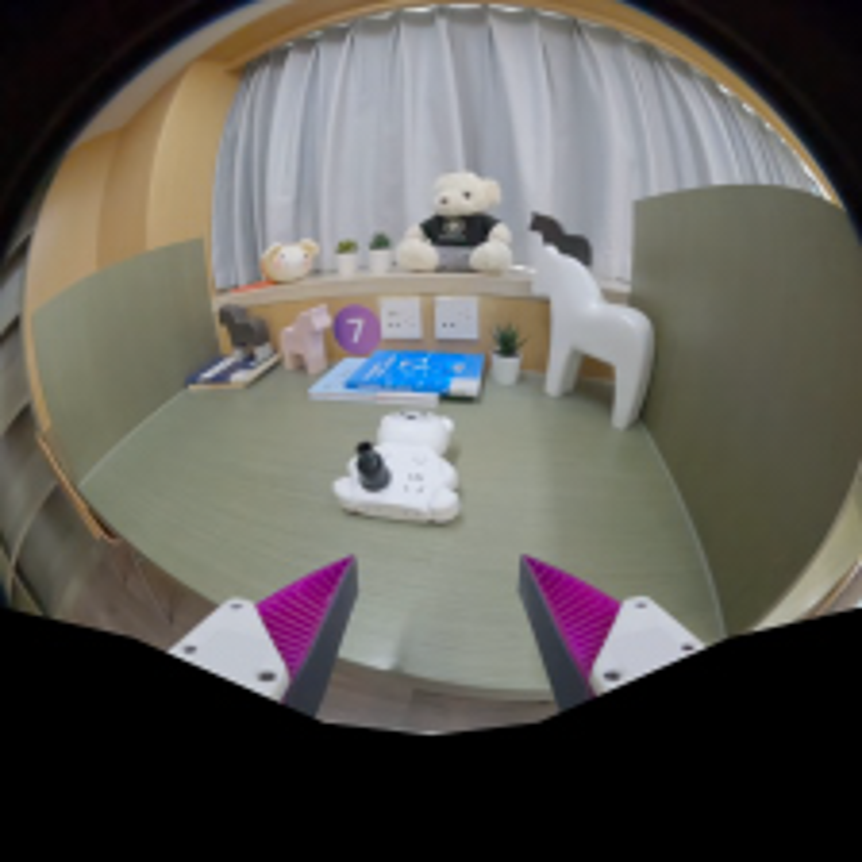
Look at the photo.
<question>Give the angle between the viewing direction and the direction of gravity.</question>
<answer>58°</answer>
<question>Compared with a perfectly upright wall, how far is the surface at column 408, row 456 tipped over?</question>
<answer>78°</answer>
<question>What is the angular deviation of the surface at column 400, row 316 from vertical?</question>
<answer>2°</answer>
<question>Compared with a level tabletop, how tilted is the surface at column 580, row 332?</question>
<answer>90°</answer>
